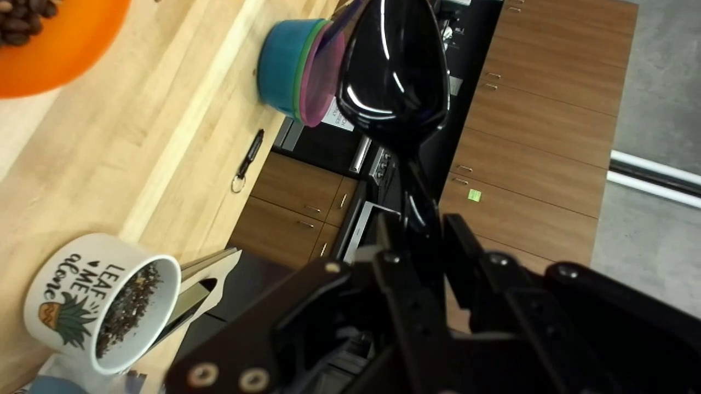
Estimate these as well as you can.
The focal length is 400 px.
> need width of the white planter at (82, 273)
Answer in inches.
3.5 in
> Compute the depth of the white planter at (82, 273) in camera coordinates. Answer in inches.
9.5 in
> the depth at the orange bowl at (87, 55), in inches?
7.0 in
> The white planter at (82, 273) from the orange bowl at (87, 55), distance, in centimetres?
13.3 cm
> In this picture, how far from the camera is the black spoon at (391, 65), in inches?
6.6 in
